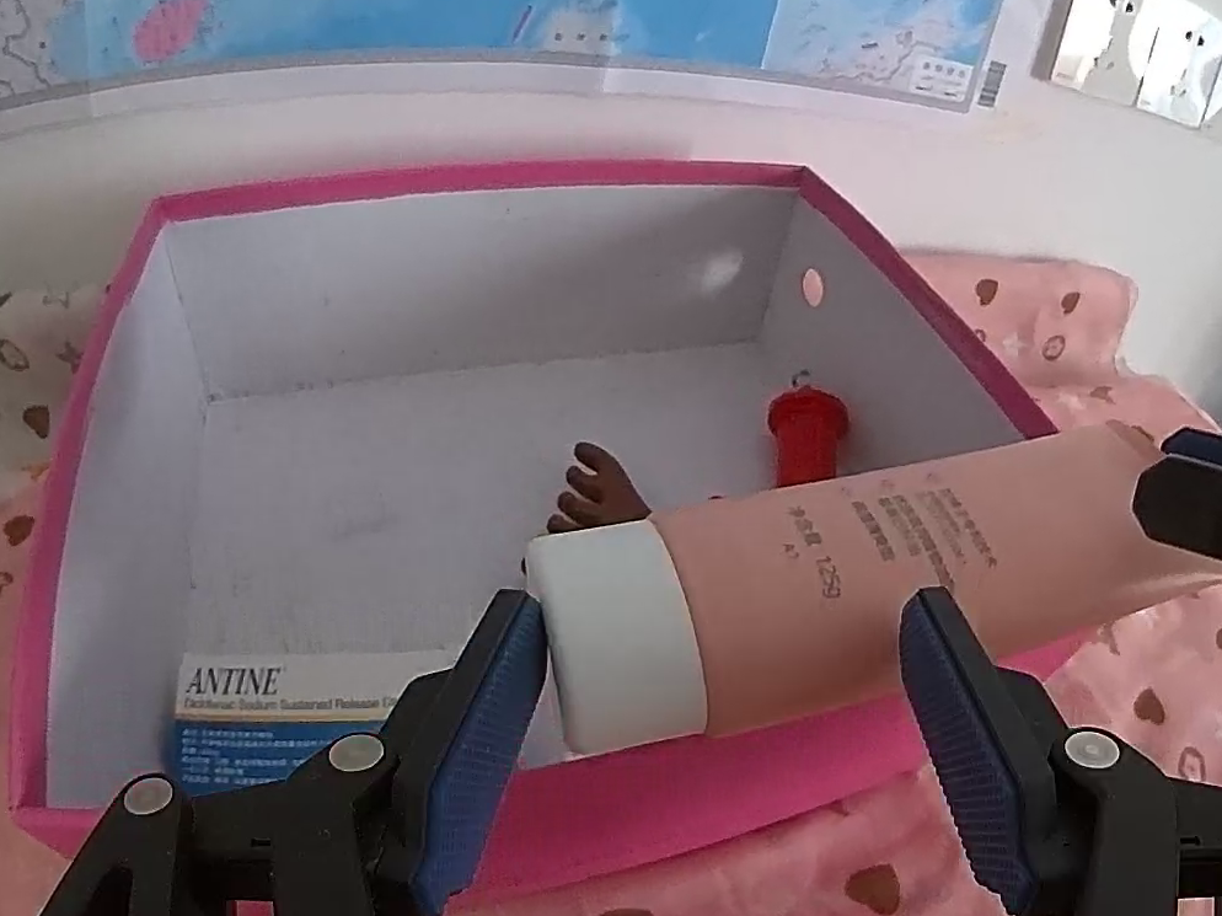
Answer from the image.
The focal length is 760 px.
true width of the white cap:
2.3 centimetres
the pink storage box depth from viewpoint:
31.9 centimetres
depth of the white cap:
11.7 centimetres
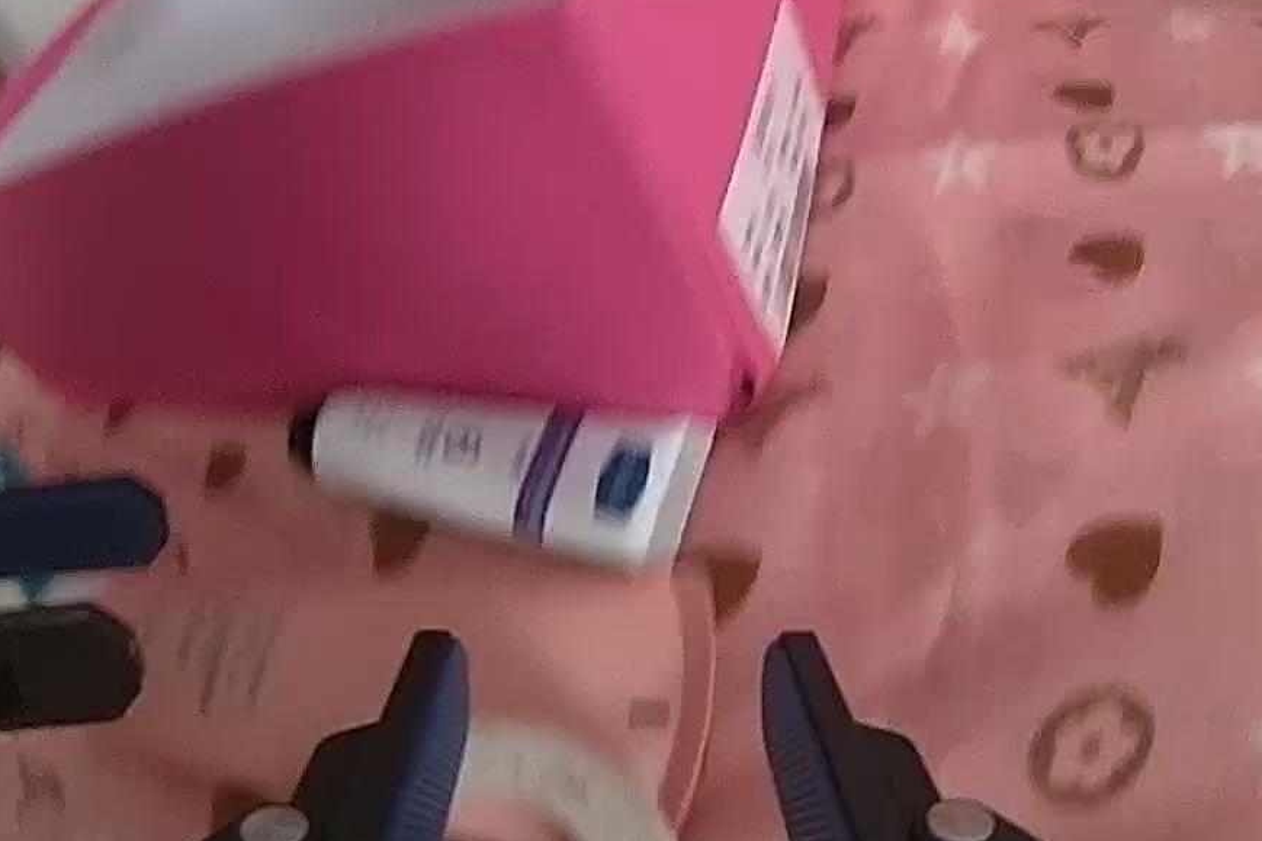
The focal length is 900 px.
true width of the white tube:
2.9 centimetres
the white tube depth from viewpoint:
18.4 centimetres
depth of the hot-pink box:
13.1 centimetres
